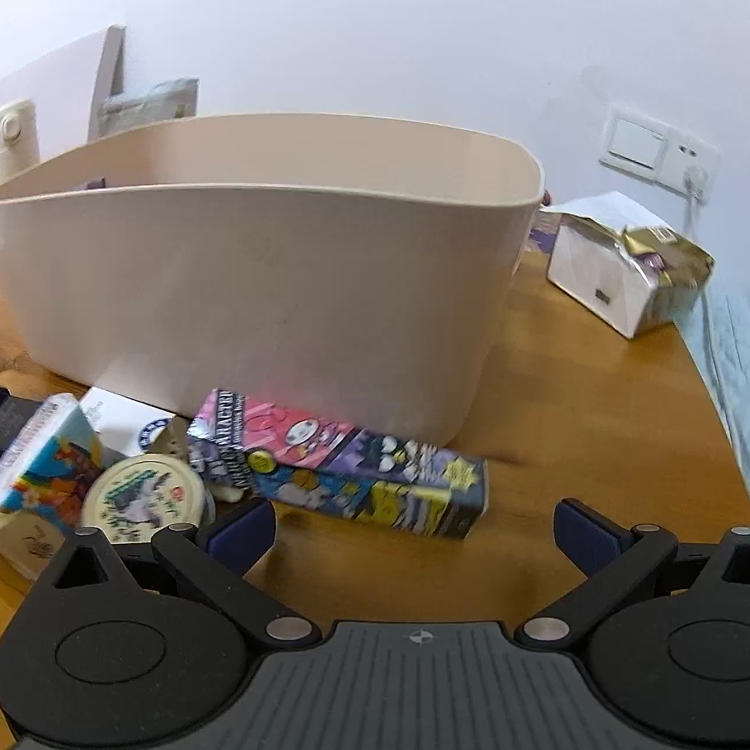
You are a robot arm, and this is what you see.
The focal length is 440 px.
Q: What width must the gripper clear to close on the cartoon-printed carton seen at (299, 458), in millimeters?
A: Just about 36 mm.
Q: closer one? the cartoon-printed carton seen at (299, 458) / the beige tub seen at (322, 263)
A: the beige tub
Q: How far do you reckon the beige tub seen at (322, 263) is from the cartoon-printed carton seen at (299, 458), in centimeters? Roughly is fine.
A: 7 cm
